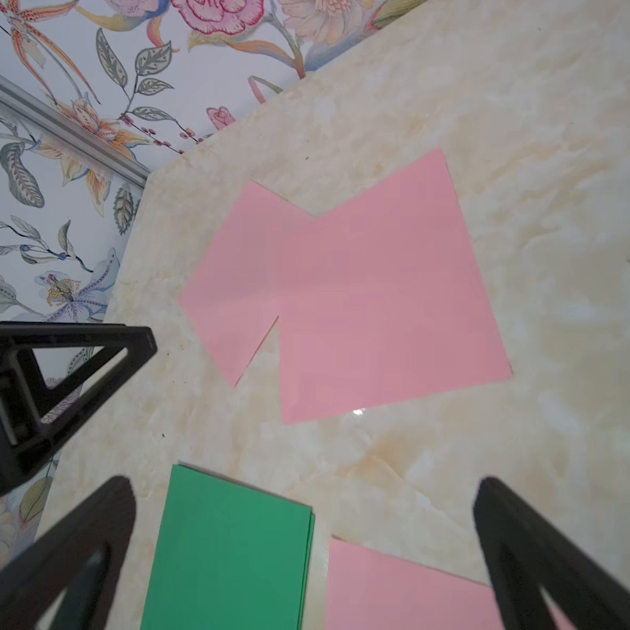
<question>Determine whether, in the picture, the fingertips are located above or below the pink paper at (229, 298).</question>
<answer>In the picture, the fingertips are below the pink paper at (229, 298).</answer>
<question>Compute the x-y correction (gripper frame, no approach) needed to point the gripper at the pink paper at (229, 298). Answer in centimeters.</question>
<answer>The gripper should go 9.4 cm left and 10.1 cm down.</answer>
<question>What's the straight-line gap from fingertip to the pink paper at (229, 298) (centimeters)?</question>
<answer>roughly 35.0 cm</answer>
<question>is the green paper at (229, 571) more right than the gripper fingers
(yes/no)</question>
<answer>No.</answer>
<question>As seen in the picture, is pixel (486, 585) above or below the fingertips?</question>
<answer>In the picture, pixel (486, 585) is below the fingertips.</answer>
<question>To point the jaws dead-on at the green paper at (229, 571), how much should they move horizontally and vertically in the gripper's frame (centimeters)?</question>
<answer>Shift 6.5 cm left and 23.9 cm down.</answer>
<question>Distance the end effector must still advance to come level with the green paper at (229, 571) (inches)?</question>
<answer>Roughly 4.3 in ahead of the tips.</answer>
